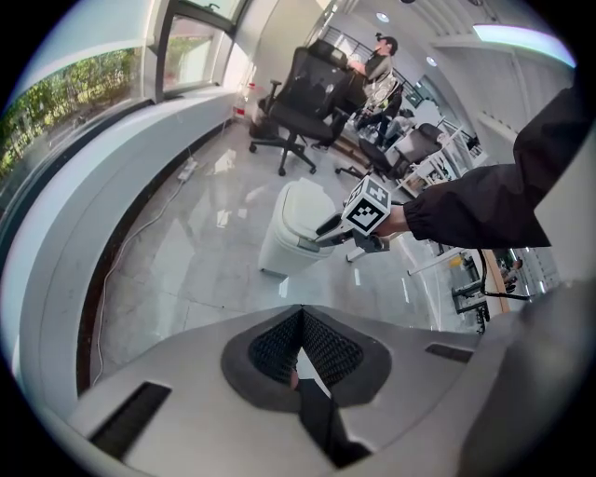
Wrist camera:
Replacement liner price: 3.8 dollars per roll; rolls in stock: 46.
> Straight-line distance, the spot at 325,295 to the bin at 293,229? Measure in centimetres.
It's about 54.1 centimetres.
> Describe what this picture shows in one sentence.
A fisheye view of a bright office shows a gripper in the foreground and a dark-sleeved arm holding a device with a marker cube next to a white bin, with office chairs and a person in the background.
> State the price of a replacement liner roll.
A replacement liner roll costs 3.8 dollars.
> Report the depth value at the bin at 293,229. Measure in centimetres.
Its depth is about 37.1 centimetres.
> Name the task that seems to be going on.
Handling a white bin with hand-held grippers
> how far away is the spot at 192,311 from the camera in this shot
Measure in centimetres.
I'd say 45.8 centimetres.
> whether the spot at 379,302 is farther from the viewer than the spot at 292,237
yep
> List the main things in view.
Gripper, white bin, marker cube, sleeved arm, office chairs, windows, cable, person
